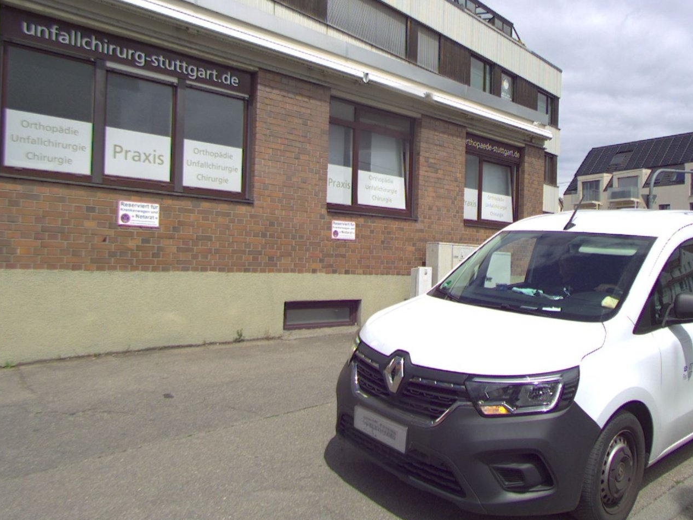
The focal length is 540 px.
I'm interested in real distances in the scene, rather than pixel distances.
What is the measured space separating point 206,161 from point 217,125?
51 centimetres

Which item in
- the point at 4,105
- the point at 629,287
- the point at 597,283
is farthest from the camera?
the point at 4,105

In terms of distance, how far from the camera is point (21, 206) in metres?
6.12

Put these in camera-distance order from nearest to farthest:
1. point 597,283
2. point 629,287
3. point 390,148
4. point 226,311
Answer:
point 629,287, point 597,283, point 226,311, point 390,148

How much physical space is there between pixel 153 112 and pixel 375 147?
3.92 meters

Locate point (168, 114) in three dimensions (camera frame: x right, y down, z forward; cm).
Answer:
(-231, -182, 723)

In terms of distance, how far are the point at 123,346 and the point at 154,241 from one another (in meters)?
1.28

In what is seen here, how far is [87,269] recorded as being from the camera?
21.4 ft

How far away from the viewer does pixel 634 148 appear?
52.9 metres

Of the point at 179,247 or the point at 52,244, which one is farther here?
the point at 179,247

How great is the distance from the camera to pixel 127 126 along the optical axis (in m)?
6.87

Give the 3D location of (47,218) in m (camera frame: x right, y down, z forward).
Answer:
(-3.30, -0.45, 6.28)

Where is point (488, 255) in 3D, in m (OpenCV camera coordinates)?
(1.18, -0.04, 4.43)

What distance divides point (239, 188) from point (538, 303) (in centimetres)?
534

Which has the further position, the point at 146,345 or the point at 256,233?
the point at 256,233

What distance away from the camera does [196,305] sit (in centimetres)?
730

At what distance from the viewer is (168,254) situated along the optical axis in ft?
23.2

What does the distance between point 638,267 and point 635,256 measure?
0.44 ft

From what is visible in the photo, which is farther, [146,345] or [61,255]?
[146,345]

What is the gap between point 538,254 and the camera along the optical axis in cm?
503

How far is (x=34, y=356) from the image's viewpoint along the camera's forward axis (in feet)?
20.4

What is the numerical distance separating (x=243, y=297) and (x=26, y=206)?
277 centimetres

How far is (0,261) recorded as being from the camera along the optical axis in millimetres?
6028
